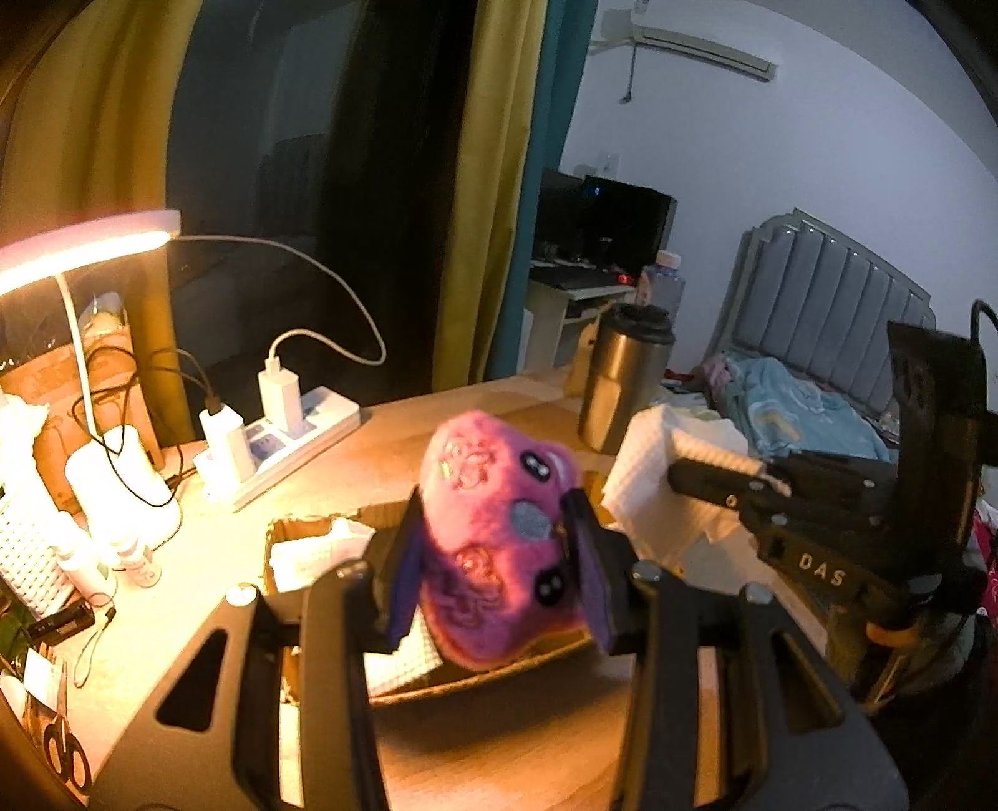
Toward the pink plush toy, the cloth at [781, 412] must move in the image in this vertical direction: down.
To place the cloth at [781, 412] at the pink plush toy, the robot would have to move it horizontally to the left in the image.
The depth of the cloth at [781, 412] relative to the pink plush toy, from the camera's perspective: farther.
